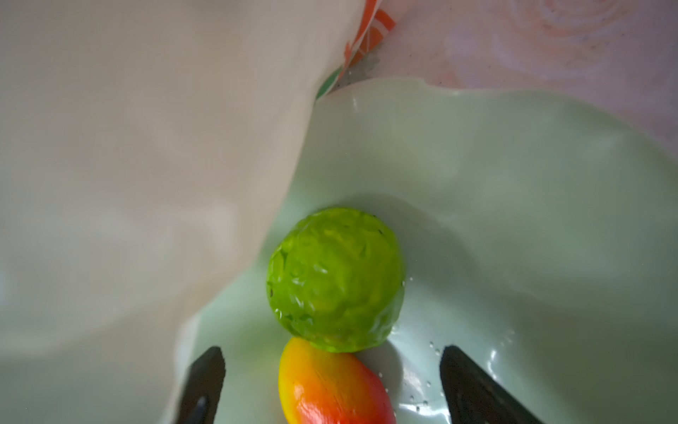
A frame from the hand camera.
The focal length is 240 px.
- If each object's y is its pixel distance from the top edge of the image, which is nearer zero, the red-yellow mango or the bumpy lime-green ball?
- The bumpy lime-green ball
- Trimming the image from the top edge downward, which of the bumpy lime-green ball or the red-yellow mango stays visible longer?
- The red-yellow mango
